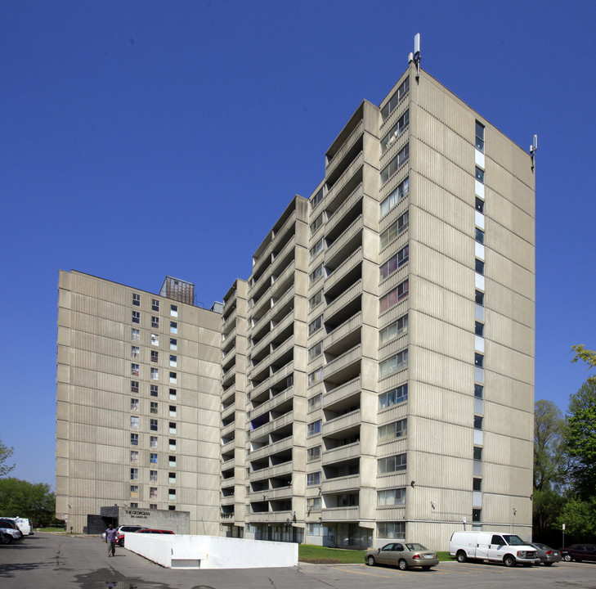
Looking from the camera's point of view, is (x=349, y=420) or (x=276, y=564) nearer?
(x=276, y=564)

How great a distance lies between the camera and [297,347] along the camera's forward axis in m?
65.2

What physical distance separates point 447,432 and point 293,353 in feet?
70.2

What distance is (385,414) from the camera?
162 feet

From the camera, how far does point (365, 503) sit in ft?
158

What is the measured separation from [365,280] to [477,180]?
14233 millimetres

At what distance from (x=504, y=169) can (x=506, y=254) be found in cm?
838

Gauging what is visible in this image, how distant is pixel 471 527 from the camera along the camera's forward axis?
47.3 m

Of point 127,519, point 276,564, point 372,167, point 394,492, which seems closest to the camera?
point 276,564

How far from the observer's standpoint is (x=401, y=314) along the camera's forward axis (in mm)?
49344

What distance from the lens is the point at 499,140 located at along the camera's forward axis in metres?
59.3

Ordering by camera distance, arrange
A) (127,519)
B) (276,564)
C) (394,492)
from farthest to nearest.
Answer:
(127,519), (394,492), (276,564)

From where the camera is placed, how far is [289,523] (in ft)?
198

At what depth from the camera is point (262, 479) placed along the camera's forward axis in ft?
239

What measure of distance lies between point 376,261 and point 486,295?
397 inches

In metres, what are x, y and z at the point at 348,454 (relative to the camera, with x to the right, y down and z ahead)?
(4.25, 13.40, 51.66)

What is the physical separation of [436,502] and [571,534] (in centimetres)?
2537

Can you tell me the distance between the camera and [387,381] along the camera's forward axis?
4984 centimetres

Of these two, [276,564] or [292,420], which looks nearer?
[276,564]

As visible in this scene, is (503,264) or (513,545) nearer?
(513,545)

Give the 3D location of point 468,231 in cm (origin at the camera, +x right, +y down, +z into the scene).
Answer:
(1486, -547, 5384)

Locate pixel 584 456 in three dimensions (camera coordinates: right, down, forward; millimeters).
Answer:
(29222, 16490, 62906)

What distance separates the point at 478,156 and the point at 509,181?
4.63 metres
